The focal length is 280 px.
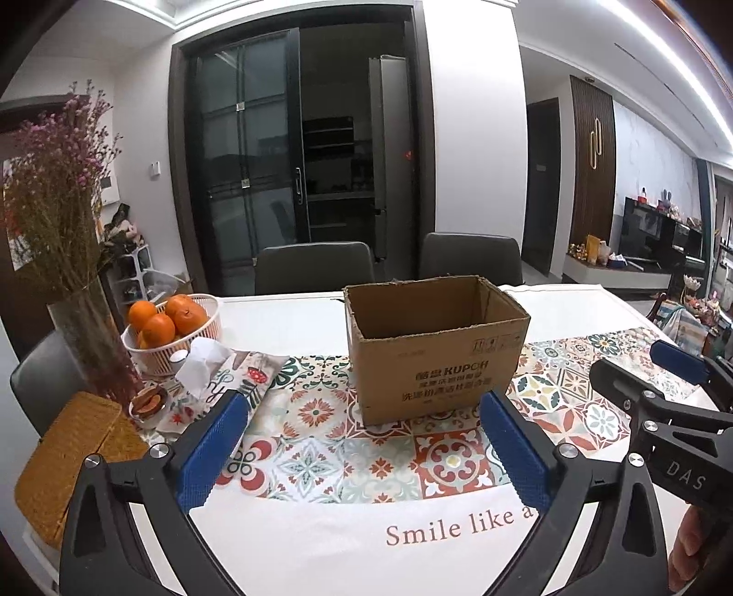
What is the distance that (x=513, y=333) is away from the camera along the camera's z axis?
32.9 cm

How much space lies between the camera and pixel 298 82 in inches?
45.91

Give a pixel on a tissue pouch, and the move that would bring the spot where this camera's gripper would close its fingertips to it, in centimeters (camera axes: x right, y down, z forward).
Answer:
(215,380), offset (-21.4, 6.5, 22.8)

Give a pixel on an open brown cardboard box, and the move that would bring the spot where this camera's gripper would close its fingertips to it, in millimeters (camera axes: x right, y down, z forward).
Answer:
[435,353], offset (84, 14, 189)

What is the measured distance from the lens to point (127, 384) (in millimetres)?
364

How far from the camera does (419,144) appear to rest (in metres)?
1.34

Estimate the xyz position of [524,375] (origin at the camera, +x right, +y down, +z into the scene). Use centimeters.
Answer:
(28.7, 11.4, 43.4)

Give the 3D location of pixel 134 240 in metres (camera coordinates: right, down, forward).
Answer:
(-1.495, -0.461, 1.342)

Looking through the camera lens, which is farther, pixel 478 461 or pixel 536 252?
pixel 536 252

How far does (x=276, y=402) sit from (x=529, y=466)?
0.41m

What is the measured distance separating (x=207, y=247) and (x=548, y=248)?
3.34 m

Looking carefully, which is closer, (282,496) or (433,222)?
(282,496)

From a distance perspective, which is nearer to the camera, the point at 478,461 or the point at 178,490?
the point at 178,490

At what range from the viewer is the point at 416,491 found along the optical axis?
0.905 feet

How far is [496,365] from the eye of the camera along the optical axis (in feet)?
1.15

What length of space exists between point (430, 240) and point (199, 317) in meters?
0.75

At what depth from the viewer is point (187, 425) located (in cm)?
32.0

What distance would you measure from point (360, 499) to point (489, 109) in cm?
175.5

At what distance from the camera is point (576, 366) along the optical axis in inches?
16.92

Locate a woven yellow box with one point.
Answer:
(68,458)
